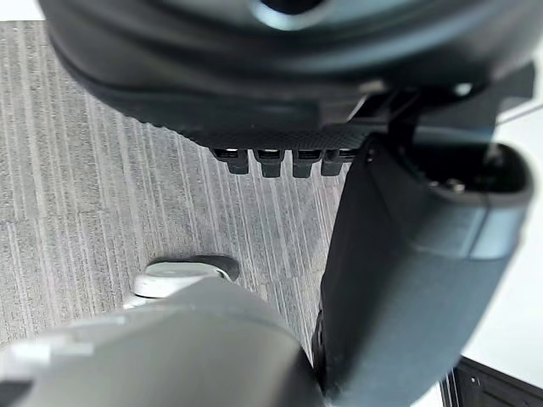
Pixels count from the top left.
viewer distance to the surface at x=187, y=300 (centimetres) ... 19.7
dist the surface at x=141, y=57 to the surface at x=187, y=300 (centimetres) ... 18.9
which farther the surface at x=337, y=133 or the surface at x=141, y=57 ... surface at x=337, y=133
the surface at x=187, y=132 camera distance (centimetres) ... 6.8
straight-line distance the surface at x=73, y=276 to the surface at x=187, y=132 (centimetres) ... 62.3
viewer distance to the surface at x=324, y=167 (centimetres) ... 11.9
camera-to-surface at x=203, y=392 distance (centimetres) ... 8.5
